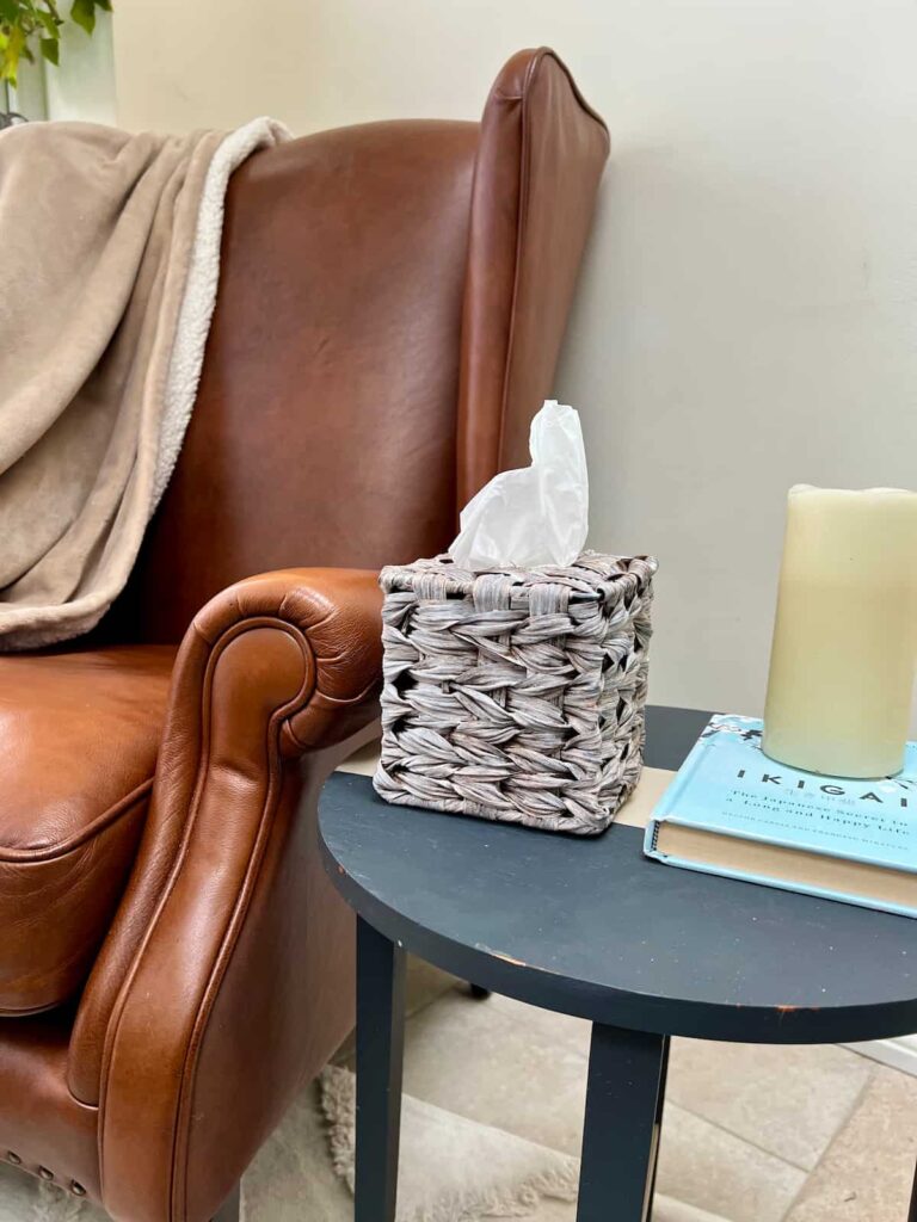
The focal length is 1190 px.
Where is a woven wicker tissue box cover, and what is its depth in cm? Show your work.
Pixel: (516, 689)
Endpoints: (382, 747), (648, 631)
Size in the image = √((648 − 382)² + (747 − 631)²) = 290 px
True size ≈ 16.6 cm
Depth = focal length × true size ÷ size in the image = 1190 × 16.6 ÷ 290 = 68.1 cm
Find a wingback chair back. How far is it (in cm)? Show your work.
Pixel: (374, 340)
Endpoints: (164, 639), (565, 71)
Size in the image = √((565 − 164)² + (639 − 71)²) = 695 px
True size ≈ 63.9 cm
Depth = focal length × true size ÷ size in the image = 1190 × 63.9 ÷ 695 = 109.4 cm
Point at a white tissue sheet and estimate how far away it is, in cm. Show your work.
Pixel: (531, 503)
Endpoints: (488, 568), (578, 415)
Size in the image = √((578 − 488)² + (568 − 415)²) = 178 px
True size ≈ 10.8 cm
Depth = focal length × true size ÷ size in the image = 1190 × 10.8 ÷ 178 = 72.2 cm
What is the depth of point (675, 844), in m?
0.647
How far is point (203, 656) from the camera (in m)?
0.767
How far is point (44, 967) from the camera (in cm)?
74.8
